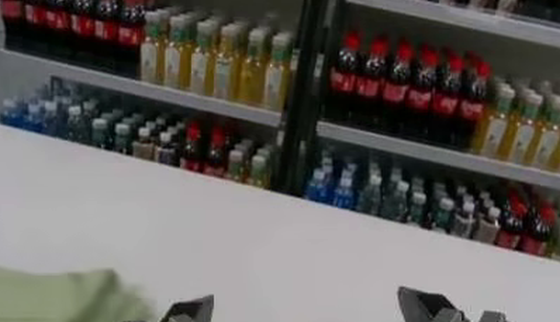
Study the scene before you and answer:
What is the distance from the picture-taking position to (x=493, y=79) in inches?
51.46

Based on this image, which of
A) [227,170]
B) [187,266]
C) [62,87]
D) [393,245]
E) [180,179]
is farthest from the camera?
[62,87]

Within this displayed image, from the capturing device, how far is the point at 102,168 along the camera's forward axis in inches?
23.69

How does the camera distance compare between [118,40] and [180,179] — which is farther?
[118,40]

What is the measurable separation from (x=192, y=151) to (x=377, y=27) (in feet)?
2.258

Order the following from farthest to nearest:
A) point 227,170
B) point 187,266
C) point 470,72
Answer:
point 227,170, point 470,72, point 187,266

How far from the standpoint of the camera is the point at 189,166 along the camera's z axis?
1408mm

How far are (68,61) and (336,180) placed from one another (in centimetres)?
86.3

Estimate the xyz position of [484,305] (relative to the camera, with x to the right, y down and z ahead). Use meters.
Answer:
(0.209, 0.148, 0.457)

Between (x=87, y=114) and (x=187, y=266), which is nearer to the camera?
(x=187, y=266)

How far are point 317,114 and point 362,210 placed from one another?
31.2 cm

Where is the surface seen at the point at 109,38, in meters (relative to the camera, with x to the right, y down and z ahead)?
(-0.482, -0.342, 1.369)

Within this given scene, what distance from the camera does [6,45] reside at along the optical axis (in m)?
1.435

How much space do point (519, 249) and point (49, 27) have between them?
4.896ft

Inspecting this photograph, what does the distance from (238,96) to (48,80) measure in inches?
31.60

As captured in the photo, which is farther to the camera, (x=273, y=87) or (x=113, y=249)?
(x=273, y=87)

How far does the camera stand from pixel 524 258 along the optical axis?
0.575 meters

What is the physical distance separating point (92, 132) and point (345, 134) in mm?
785

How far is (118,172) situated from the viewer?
59.8 centimetres

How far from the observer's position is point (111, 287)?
38.7cm

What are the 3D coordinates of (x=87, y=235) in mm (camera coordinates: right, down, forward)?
(-186, 73, 454)

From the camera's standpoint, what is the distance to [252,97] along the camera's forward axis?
1352 mm

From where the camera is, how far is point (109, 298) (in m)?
0.376
